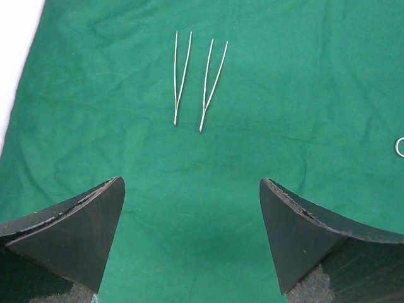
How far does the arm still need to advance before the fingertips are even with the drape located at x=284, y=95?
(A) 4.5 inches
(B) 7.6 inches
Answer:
B
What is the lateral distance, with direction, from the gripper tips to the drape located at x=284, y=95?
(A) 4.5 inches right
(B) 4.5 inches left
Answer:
A
